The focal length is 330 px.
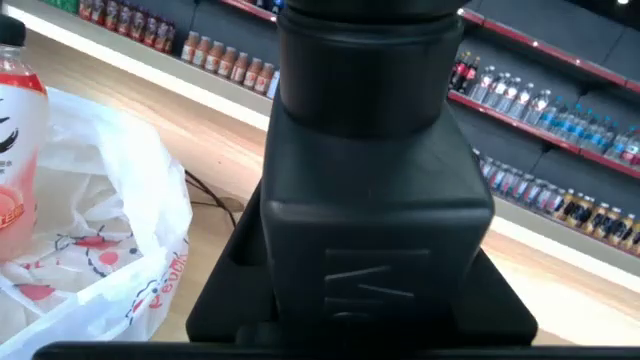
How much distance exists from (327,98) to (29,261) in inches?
14.44

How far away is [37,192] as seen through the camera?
337 mm

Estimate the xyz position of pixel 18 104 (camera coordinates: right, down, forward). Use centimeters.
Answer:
(-21.9, -5.9, 23.8)

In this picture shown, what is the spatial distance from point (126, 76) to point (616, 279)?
73.2cm

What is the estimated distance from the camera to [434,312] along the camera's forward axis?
68 mm

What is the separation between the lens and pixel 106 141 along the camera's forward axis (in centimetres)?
31.5

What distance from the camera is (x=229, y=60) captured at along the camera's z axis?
1.652 meters

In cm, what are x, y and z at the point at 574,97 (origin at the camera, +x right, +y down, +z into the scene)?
(126.3, -42.7, 159.2)

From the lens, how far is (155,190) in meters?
0.324

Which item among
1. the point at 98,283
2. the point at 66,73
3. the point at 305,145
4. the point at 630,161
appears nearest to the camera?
the point at 305,145

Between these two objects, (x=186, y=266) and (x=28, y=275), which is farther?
(x=186, y=266)

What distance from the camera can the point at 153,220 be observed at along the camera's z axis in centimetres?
29.9

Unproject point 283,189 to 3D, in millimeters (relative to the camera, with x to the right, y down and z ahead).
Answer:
(-6, 1, 54)

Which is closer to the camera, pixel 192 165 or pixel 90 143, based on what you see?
pixel 90 143

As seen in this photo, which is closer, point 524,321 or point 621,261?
point 524,321

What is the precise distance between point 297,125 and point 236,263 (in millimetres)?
38

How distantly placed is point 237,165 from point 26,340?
36.2cm

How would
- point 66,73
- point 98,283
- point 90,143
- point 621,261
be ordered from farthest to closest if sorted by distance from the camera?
point 66,73
point 621,261
point 90,143
point 98,283

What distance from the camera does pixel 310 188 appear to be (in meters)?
0.054

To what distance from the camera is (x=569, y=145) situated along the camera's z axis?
160.0 centimetres

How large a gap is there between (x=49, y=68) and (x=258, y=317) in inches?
26.66

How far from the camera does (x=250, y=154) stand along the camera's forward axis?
52.8 centimetres

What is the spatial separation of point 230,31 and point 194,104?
1445 mm
